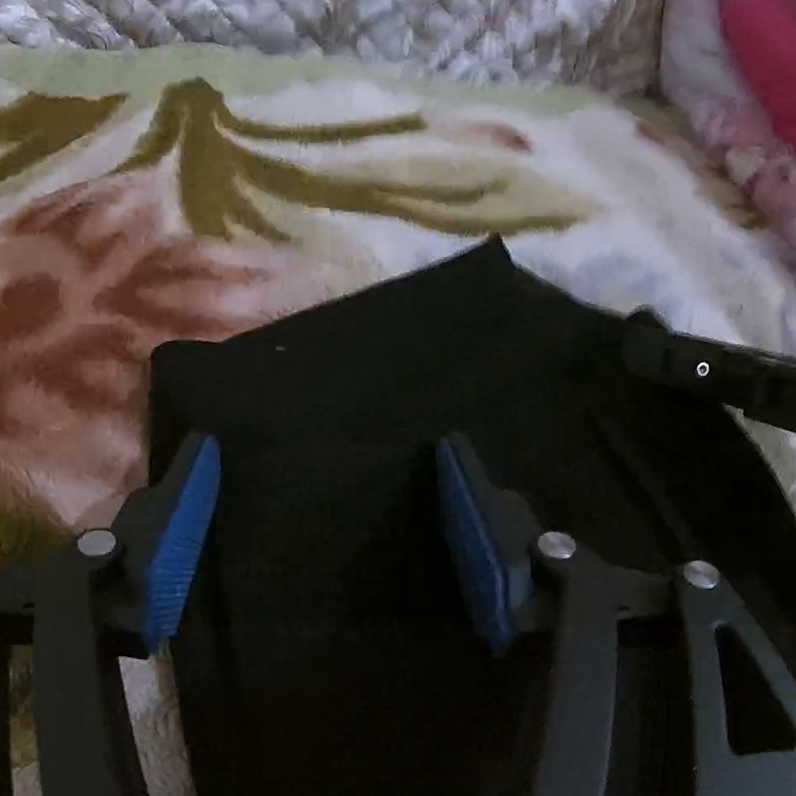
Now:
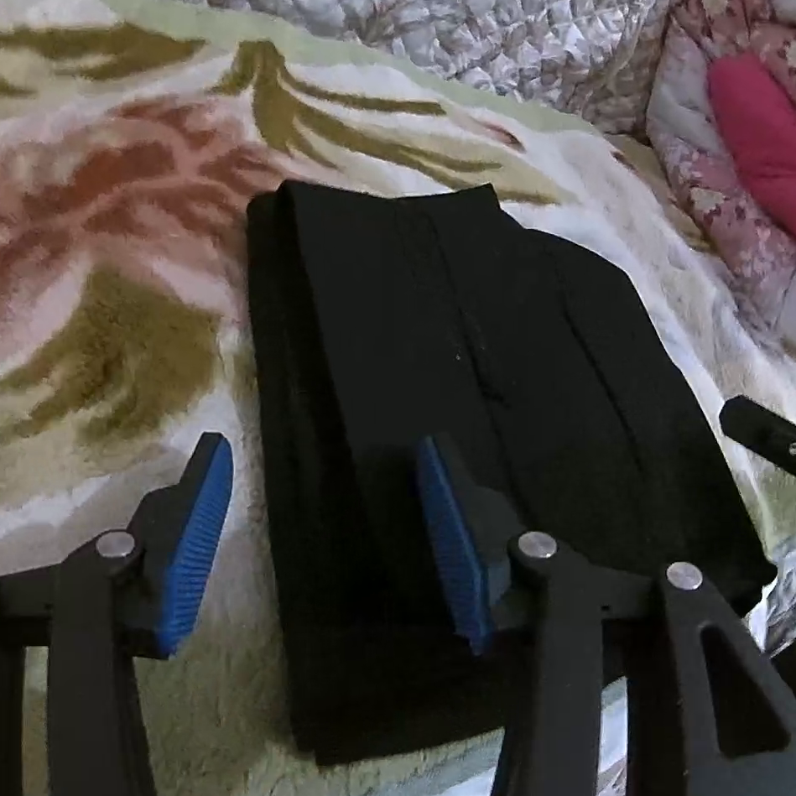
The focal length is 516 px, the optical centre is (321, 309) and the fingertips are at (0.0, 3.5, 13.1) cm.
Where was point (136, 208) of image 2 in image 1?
[9, 393]
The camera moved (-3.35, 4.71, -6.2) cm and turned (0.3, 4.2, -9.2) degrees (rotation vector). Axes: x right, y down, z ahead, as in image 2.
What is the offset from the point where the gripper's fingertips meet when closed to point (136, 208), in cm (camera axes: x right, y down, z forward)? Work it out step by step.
Same point in image 1: (9, 393)
Lens distortion: too large to triangulate
Estimated depth ~ 18.7 cm
Right of the camera ~ -7.1 cm
Down from the camera ~ -3.9 cm
From the fingertips = (right, down, depth) - fingertips = (-7.1, -3.9, 18.7) - (0.0, 3.5, 13.1) = (-7.1, -7.4, 5.6) cm
Is that point where the fingertips would close? no
